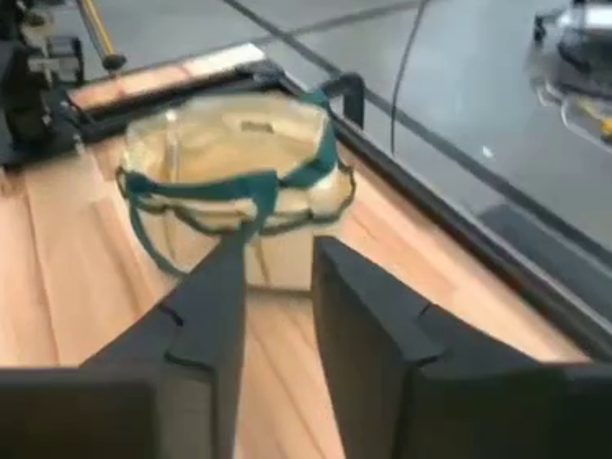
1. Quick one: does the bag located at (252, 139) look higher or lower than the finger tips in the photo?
In the photo, the bag located at (252, 139) appears higher than the finger tips.
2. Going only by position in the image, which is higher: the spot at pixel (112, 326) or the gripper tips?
The gripper tips are higher in the image.
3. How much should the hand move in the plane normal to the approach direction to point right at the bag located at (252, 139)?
The sideways and vertical offset from the gripper's axis to the bag located at (252, 139) is 10 mm right and 100 mm down.
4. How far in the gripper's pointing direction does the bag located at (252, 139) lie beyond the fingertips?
Along the gripper's pointing direction, the bag located at (252, 139) lies ahead of the fingertips by 398 mm.
